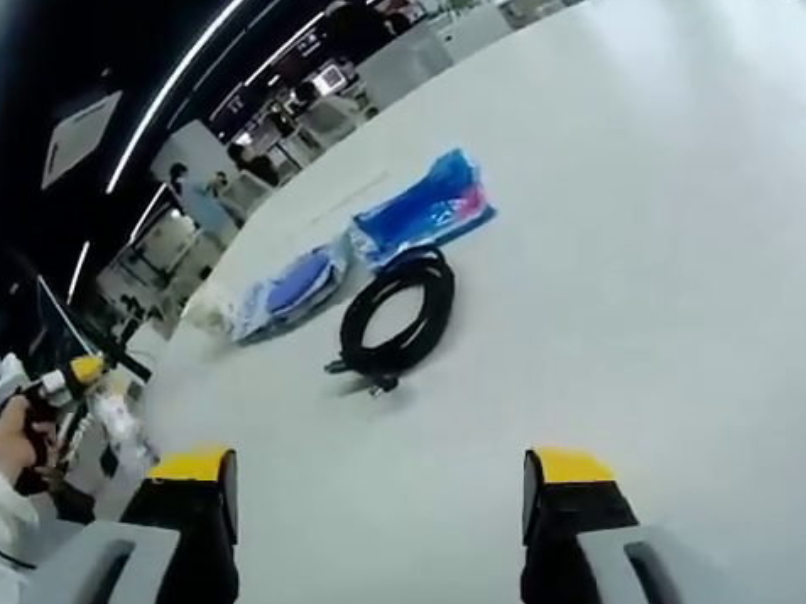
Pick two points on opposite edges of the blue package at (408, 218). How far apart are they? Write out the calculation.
Actual size ≈ 13.5 cm
Endpoints: (353, 247), (479, 181)
Size in the image = √((479 - 353)² + (247 - 181)²) = 142 px
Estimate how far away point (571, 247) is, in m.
0.195
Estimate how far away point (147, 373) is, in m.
0.848
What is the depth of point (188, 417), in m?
0.422
